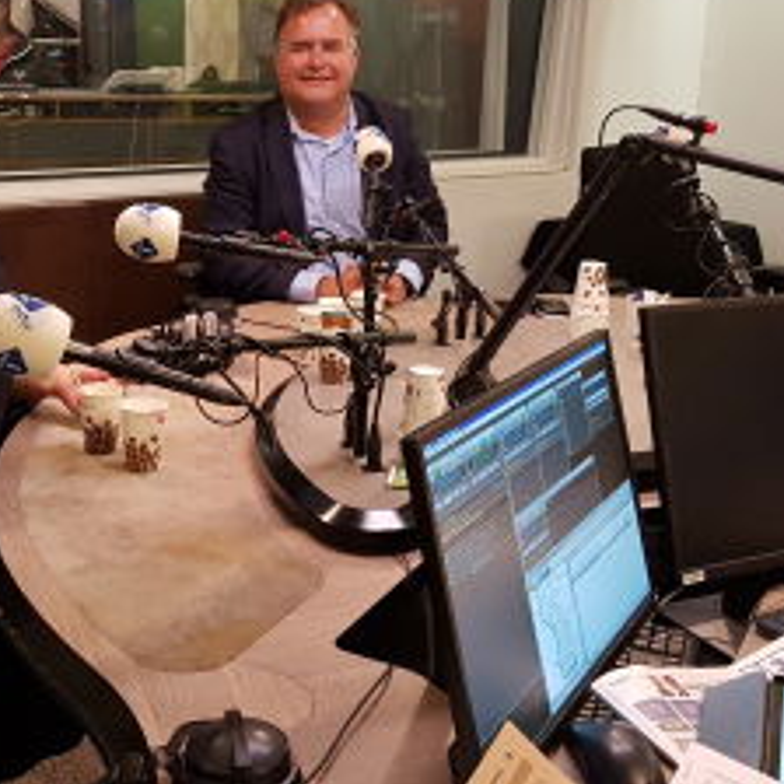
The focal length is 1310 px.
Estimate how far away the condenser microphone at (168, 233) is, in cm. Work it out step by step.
Opposite edges: (118, 249), (309, 249)
Physical span across the line of sight ~ 26.9 cm
Span in the image = 309 - 118 = 191 px
Depth = focal length * physical span / span in the image = 1310 * 26.9 / 191 = 184.5 cm
